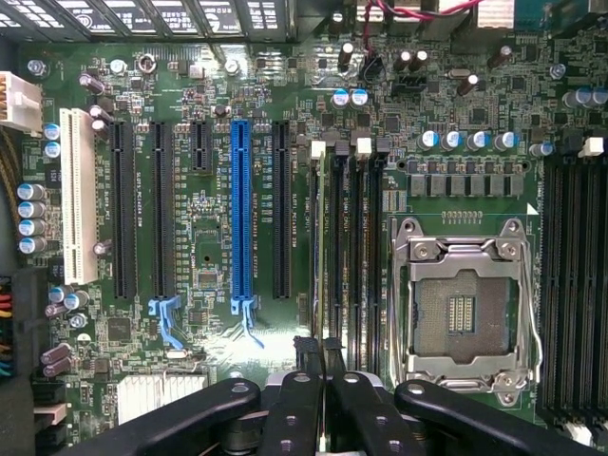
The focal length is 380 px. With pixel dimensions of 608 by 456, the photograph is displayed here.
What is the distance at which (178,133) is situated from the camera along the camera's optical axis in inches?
7.65

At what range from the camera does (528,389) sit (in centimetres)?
20.3

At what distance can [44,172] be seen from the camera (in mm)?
193

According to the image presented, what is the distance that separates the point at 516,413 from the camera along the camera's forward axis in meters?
0.205

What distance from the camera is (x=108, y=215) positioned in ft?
0.642

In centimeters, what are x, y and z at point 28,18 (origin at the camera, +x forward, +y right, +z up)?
(17.0, -12.6, 9.8)

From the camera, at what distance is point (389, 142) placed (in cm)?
17.8

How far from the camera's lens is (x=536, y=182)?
0.199 metres

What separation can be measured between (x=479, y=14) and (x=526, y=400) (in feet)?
0.653

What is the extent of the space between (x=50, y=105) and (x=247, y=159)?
107 mm

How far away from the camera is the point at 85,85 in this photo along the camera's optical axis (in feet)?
0.599

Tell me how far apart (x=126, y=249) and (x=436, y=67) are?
187mm

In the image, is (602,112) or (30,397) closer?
(30,397)

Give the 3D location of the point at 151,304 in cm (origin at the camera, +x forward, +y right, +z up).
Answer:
(18.4, -7.5, -3.6)

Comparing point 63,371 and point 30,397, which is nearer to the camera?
point 30,397

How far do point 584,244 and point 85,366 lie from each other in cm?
27.5
